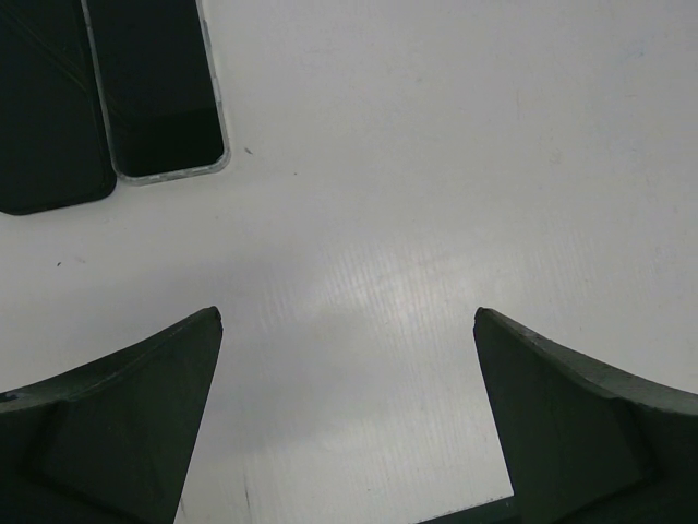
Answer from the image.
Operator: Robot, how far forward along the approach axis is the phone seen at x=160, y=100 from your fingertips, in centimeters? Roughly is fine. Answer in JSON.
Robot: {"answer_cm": 18}
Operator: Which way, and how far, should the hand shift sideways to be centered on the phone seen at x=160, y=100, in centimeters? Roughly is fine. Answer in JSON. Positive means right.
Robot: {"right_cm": -12}
